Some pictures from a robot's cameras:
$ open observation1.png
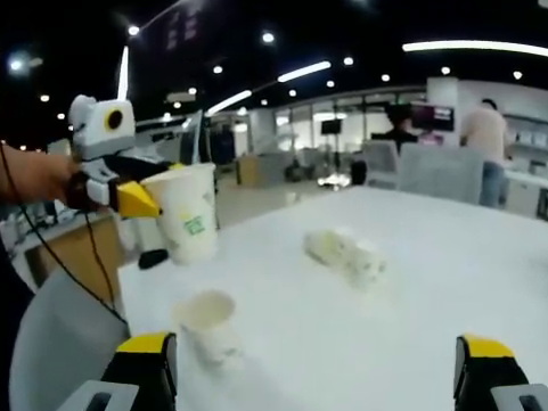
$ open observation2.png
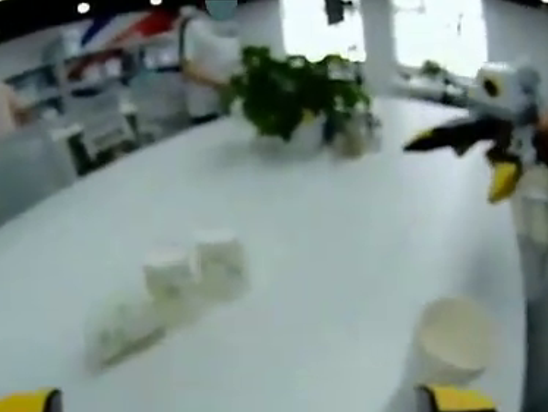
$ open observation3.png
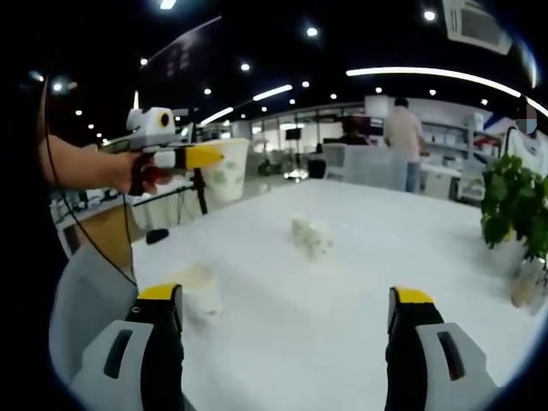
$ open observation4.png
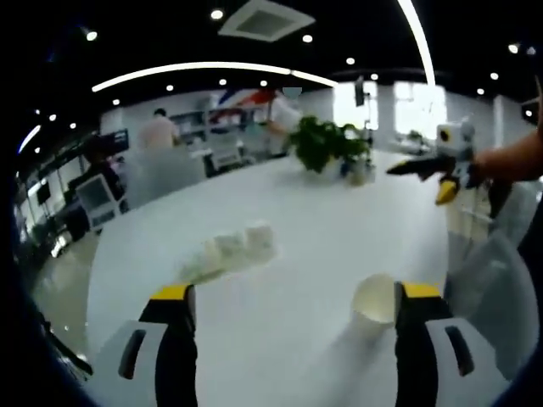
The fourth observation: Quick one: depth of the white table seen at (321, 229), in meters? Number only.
0.48
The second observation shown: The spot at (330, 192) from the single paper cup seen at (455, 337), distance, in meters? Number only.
0.44
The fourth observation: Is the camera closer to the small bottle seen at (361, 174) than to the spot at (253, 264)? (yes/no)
no
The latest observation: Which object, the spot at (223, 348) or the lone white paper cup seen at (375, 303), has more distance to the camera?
spot at (223, 348)
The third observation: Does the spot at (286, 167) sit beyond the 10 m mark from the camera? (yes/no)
no
